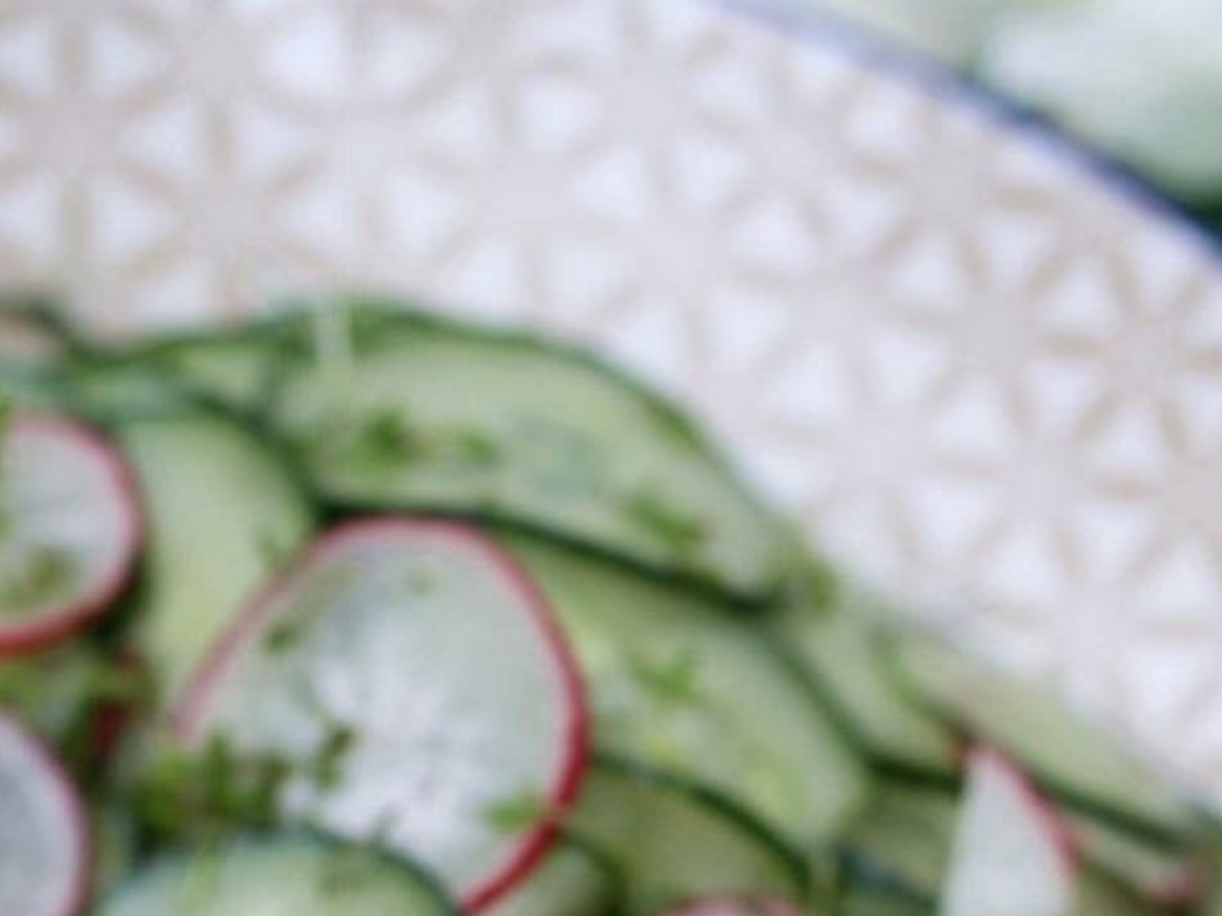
The longest side of the thinly sliced cucumber @ (526, 445) is approximately 4.5 centimeters.
The thinly sliced cucumber @ (526, 445) sits 36.0 centimeters from the camera.
The radish slice @ (406, 697) measures 2.8 centimeters across.
Relative to the camera, the radish slice @ (406, 697) sits at a depth of 33.1 centimeters.
